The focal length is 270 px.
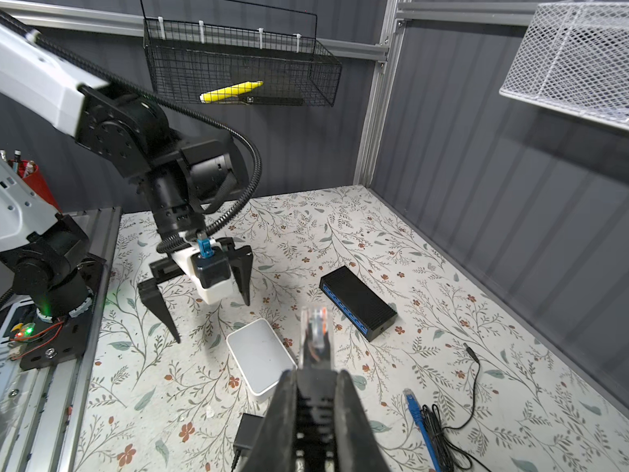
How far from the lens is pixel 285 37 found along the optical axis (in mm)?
626

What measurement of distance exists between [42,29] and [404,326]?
2.697 ft

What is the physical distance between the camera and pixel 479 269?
638 mm

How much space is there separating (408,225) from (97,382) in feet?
2.346

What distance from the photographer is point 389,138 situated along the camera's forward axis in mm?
844

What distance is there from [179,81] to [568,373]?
90.5 centimetres

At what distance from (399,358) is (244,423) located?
0.252 meters

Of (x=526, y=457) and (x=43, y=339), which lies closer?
(x=526, y=457)

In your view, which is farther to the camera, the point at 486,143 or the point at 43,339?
the point at 486,143

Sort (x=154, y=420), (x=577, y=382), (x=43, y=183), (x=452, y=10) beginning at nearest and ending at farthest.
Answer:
(x=154, y=420), (x=577, y=382), (x=43, y=183), (x=452, y=10)

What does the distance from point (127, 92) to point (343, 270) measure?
0.427 meters

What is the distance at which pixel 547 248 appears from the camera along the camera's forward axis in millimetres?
503

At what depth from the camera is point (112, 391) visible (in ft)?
1.220

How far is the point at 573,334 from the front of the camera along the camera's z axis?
490mm

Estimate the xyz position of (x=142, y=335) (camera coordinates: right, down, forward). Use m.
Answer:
(-0.271, 0.146, 0.437)

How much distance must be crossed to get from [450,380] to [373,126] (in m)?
0.694

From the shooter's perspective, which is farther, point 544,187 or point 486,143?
point 486,143

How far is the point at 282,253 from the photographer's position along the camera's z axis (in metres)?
0.620

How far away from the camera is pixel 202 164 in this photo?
32.4cm

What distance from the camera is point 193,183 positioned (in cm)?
33.1

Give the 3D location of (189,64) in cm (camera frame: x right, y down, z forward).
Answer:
(-27.0, -34.8, 58.4)

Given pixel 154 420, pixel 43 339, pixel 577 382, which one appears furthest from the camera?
pixel 577 382

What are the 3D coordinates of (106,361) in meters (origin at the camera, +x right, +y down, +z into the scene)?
(-0.301, 0.170, 0.401)
